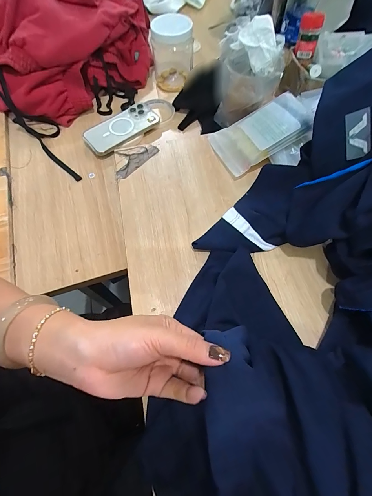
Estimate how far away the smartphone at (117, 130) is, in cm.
56.4
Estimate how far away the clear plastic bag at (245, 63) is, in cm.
46.5
